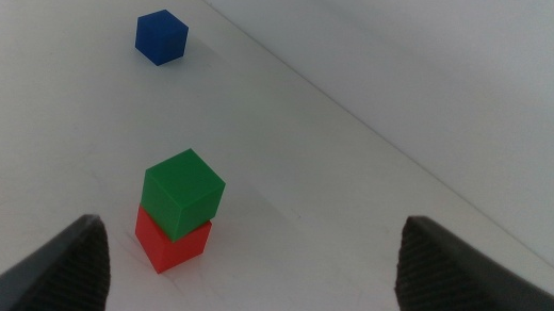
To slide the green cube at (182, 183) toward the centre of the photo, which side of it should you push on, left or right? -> Left
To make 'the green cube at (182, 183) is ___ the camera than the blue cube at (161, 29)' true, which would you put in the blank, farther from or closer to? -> Closer to
